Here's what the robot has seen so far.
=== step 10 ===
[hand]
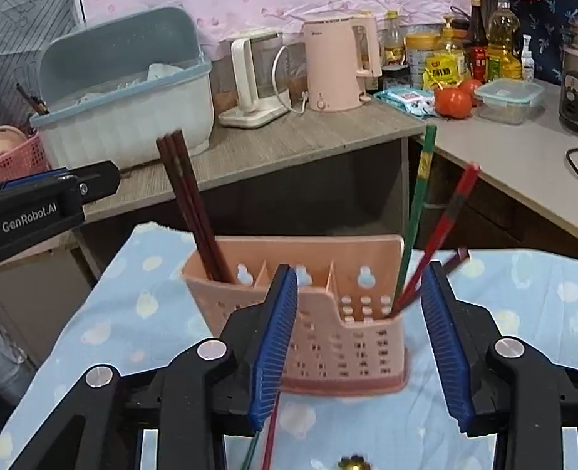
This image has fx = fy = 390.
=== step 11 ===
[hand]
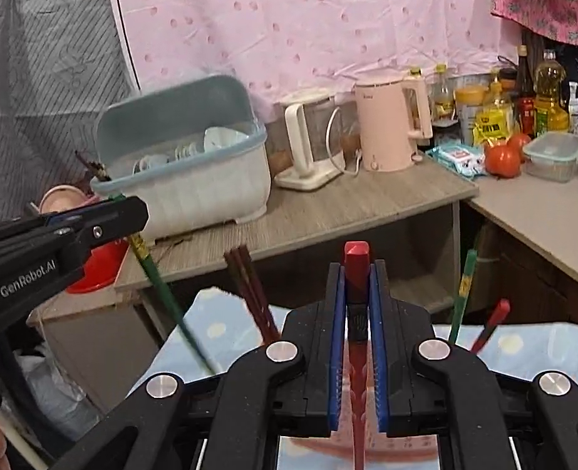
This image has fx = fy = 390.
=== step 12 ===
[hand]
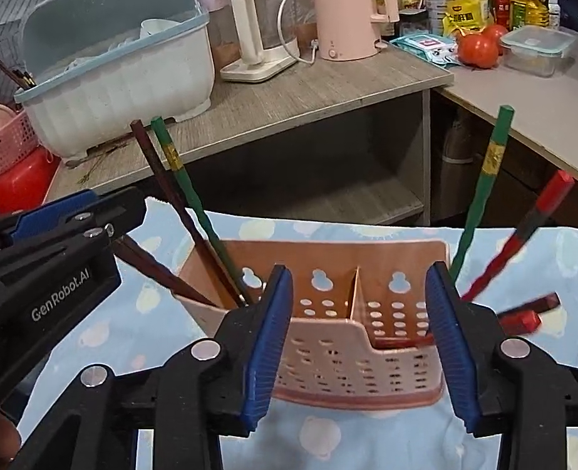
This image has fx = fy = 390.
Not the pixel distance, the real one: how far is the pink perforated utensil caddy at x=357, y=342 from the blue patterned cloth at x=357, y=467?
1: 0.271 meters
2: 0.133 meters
2
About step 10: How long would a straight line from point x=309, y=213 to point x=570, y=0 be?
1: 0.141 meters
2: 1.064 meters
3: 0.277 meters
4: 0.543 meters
2
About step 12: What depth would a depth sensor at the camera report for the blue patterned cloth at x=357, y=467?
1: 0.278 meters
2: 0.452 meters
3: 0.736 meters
1
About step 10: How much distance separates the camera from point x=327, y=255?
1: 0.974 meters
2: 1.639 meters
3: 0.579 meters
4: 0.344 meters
4
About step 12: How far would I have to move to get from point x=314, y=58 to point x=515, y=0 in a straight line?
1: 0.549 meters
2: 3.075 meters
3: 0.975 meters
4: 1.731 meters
1
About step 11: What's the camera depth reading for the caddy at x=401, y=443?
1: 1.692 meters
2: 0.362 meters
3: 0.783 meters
2
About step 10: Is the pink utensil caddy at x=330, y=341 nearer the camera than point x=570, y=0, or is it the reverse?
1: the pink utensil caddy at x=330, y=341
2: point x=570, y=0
1
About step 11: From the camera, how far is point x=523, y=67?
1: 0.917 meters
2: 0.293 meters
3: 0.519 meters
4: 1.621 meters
1
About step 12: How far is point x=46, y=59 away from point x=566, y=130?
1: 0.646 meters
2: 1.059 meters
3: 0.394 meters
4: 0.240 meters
2
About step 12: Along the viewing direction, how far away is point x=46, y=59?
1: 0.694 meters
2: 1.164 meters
1
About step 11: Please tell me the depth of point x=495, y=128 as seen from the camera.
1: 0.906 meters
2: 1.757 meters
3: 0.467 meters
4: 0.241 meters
1
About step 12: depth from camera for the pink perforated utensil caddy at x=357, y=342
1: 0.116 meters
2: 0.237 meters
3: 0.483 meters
2
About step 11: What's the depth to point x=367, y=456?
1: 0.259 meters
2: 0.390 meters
2
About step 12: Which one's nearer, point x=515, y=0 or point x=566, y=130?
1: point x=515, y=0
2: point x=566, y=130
2
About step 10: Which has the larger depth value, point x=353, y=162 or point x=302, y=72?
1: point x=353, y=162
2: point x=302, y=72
1
